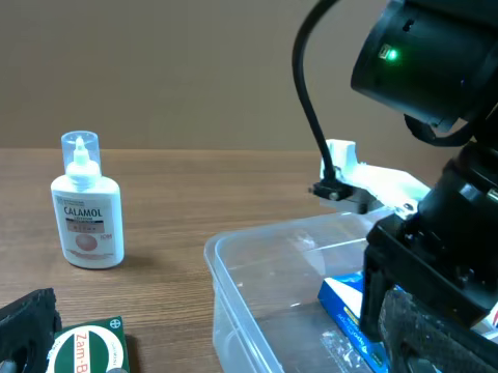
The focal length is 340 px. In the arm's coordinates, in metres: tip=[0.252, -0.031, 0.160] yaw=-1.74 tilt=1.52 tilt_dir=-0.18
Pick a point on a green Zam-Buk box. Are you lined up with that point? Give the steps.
Green Zam-Buk box: pixel (87, 351)
Going straight down, the gripper lands: below the picture
Error right in the picture ≈ -0.079 m
Error up in the picture ≈ 0.083 m
Picture right, in the arm's axes = (cos(yaw), sin(yaw)) = (cos(-1.74), sin(-1.74)) = (-0.168, -0.986)
Picture up, in the arm's axes = (-sin(yaw), cos(yaw)) = (0.986, -0.168)
Move = error right × picture right + error up × picture up = -0.079 × (-0.168, -0.986) + 0.083 × (0.986, -0.168) = (0.095, 0.064) m
Target = tip + move = (0.252, -0.031) + (0.095, 0.064) = (0.347, 0.033) m
Length of the move = √(0.095² + 0.064²) = 0.115 m
Lined up (within 0.02 m)? 0.115 ≥ 0.02, so no
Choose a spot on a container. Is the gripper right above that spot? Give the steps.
Container: pixel (272, 262)
Going straight down, the gripper lands: below the picture
Error right in the picture ≈ 0.057 m
Error up in the picture ≈ 0.156 m
Picture right, in the arm's axes = (cos(yaw), sin(yaw)) = (cos(-1.74), sin(-1.74)) = (-0.168, -0.986)
Picture up, in the arm's axes = (-sin(yaw), cos(yaw)) = (0.986, -0.168)
Move = error right × picture right + error up × picture up = 0.057 × (-0.168, -0.986) + 0.156 × (0.986, -0.168) = (0.144, -0.082) m
Target = tip + move = (0.252, -0.031) + (0.144, -0.082) = (0.396, -0.113) m
Length of the move = √(0.144² + (-0.082)²) = 0.166 m
Lined up (within 0.02 m)? 0.166 ≥ 0.02, so no
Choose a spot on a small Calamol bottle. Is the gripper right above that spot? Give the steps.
Small Calamol bottle: pixel (85, 192)
Going straight down, the gripper lands: below the picture
Error right in the picture ≈ -0.110 m
Error up in the picture ≈ 0.188 m
Picture right, in the arm's axes = (cos(yaw), sin(yaw)) = (cos(-1.74), sin(-1.74)) = (-0.168, -0.986)
Picture up, in the arm's axes = (-sin(yaw), cos(yaw)) = (0.986, -0.168)
Move = error right × picture right + error up × picture up = -0.110 × (-0.168, -0.986) + 0.188 × (0.986, -0.168) = (0.204, 0.077) m
Target = tip + move = (0.252, -0.031) + (0.204, 0.077) = (0.456, 0.046) m
Length of the move = √(0.204² + 0.077²) = 0.218 m
Lined up (within 0.02 m)? 0.218 ≥ 0.02, so no
